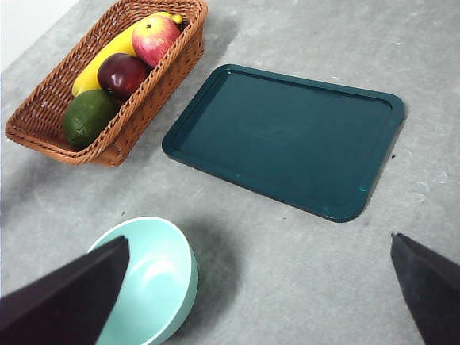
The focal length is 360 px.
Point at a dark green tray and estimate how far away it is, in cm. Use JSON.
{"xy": [289, 137], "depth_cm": 41.2}
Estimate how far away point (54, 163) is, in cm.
51.0
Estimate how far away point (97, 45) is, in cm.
56.5
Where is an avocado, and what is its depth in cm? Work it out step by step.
Pixel: (90, 116)
Opposite edges: (67, 139), (106, 92)
Size in pixels = sqrt((106 - 67)^2 + (139 - 92)^2) = 61 px
Actual size: about 7.9 cm
Distance from the camera = focal length * actual size / size in pixels = 360 * 7.9 / 61 = 46.6 cm
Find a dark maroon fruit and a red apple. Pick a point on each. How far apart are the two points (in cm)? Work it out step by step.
Dark maroon fruit: pixel (123, 74), depth: about 47.0 cm
Red apple: pixel (156, 40), depth: about 47.9 cm
Gap across the image: about 6.4 cm
Depth gap = 47.9 - 47.0 = 0.9 cm
Distance = sqrt(gap across the image^2 + depth gap^2) = sqrt(6.4^2 + 0.9^2) = 6.5 cm
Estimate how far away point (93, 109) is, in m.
0.453
